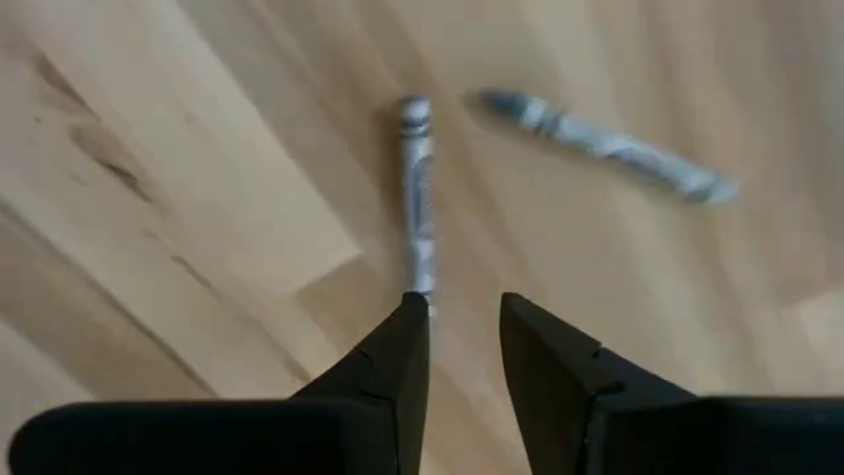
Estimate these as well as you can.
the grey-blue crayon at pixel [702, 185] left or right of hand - Right.
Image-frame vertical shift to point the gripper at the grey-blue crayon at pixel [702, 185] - Up.
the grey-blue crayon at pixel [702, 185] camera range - 15 cm.
